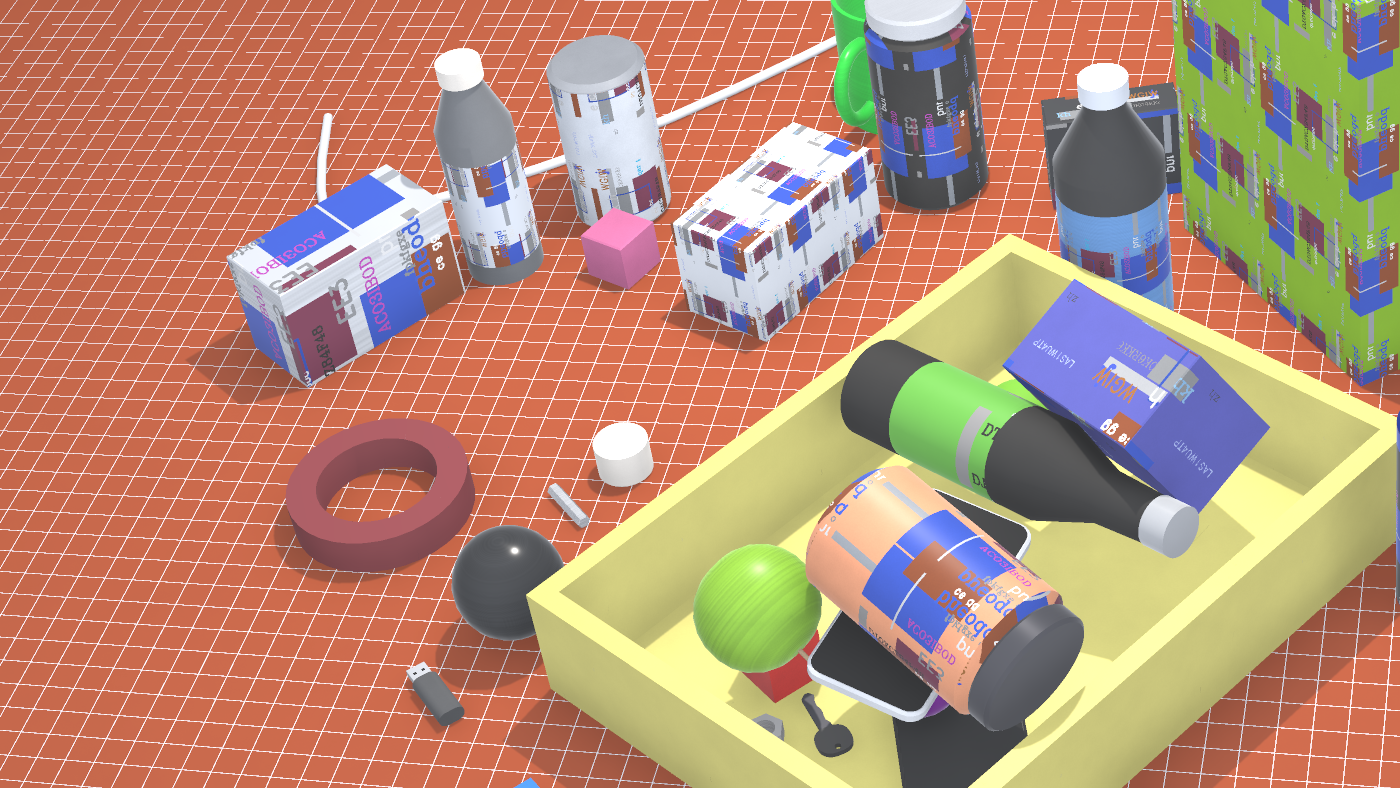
Input: How far does the spot at pixel (811,719) lie from the point of view of this shot? Reply in plain English.
Output: Its depth is about 5.2 ft.
Input: So which is further, the USB stick at pixel (435,694) or the block at pixel (620,248)? Reply in plain English.
Output: The block is further away.
Input: Where along the depth axis is the can at pixel (609,128), counting from the camera? Reply in plain English.
Output: Close to 6.3 ft.
